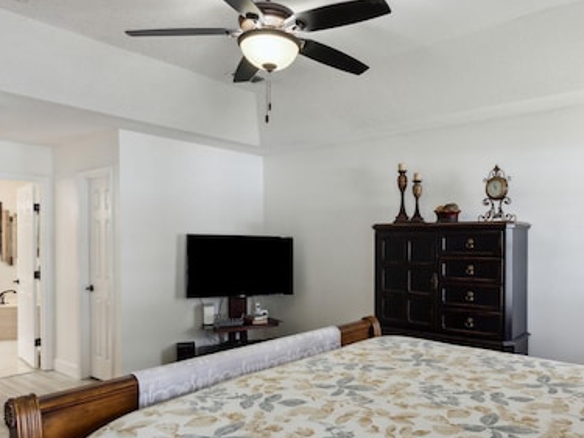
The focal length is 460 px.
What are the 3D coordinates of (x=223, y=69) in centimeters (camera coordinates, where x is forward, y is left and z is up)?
(411, 55, 126)

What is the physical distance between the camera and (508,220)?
321 centimetres

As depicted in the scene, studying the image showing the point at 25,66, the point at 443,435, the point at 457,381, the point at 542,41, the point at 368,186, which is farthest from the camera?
the point at 368,186

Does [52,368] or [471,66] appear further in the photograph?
[52,368]

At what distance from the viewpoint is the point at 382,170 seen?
4554 mm

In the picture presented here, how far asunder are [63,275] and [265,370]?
3911mm

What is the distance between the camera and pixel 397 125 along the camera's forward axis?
4.20 m

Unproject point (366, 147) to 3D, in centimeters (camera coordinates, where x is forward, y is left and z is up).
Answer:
(470, -78, 72)

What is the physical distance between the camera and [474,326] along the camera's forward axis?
3.25 m

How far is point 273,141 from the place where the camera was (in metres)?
5.03

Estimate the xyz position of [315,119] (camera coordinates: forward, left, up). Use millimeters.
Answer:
(4575, -251, 964)

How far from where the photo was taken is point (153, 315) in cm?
469

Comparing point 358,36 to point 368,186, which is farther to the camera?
point 368,186

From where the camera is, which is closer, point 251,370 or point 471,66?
point 251,370

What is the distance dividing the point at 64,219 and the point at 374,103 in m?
3.46

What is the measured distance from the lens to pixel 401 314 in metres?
3.67

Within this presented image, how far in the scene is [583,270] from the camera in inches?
129

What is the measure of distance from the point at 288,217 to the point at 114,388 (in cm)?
379

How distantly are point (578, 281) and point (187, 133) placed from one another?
3.65m

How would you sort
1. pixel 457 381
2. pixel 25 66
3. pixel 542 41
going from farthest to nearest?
1. pixel 25 66
2. pixel 542 41
3. pixel 457 381

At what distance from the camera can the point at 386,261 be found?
378cm

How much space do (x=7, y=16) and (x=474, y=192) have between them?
11.6 ft

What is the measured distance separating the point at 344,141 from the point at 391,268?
163cm
